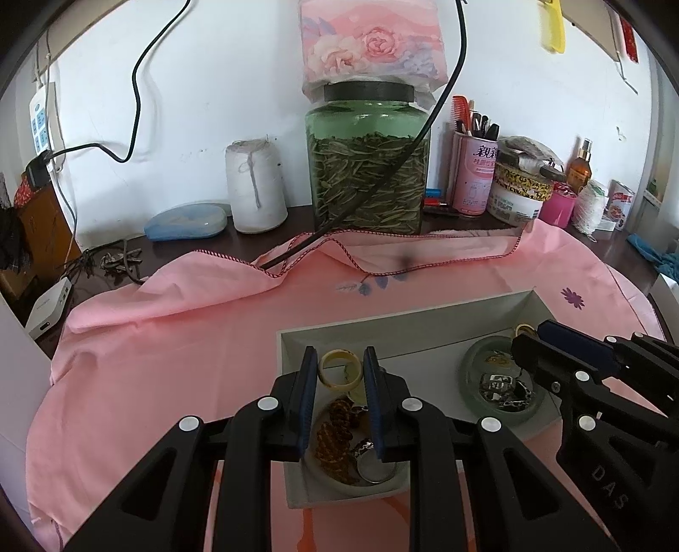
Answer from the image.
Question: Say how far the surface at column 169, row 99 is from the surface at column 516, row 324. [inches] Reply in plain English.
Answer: From the surface at column 169, row 99 to the surface at column 516, row 324 it is 19.0 inches.

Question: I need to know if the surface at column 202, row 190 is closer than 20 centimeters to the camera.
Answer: no

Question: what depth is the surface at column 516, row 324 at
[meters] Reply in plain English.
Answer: In this image, the depth of the surface at column 516, row 324 is roughly 0.177 meters.

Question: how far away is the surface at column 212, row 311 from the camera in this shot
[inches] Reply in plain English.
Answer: The surface at column 212, row 311 has a depth from the camera of 8.4 inches.

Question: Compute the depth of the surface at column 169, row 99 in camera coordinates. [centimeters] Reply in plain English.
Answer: The surface at column 169, row 99 sits 23.0 centimeters from the camera.

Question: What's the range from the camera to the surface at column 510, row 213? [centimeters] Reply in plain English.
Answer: The depth of the surface at column 510, row 213 is 31.6 centimeters.

